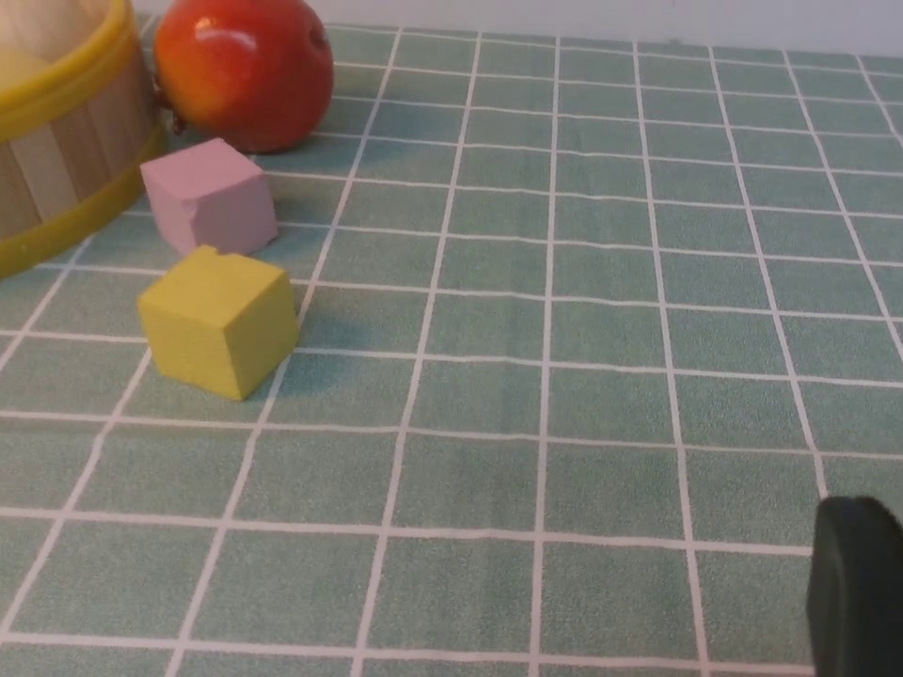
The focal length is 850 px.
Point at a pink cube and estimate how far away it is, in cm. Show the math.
Position in the image: (207, 196)
Edges: (156, 220), (268, 185)
Size in the image = sqrt((268 - 156)**2 + (220 - 185)**2) = 117 px
True size ~ 4.9 cm
Depth = focal length * true size / size in the image = 850 * 4.9 / 117 = 35.6 cm
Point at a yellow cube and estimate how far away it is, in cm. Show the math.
Position in the image: (218, 321)
Edges: (194, 386), (241, 256)
Size in the image = sqrt((241 - 194)**2 + (386 - 256)**2) = 138 px
True size ~ 4.9 cm
Depth = focal length * true size / size in the image = 850 * 4.9 / 138 = 30.2 cm
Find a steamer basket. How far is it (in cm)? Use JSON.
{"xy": [39, 160], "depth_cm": 33.0}
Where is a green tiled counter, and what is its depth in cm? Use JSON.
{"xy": [671, 281], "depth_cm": 36.8}
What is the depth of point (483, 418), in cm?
30.2
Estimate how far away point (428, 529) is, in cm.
26.7
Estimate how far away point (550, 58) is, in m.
0.519
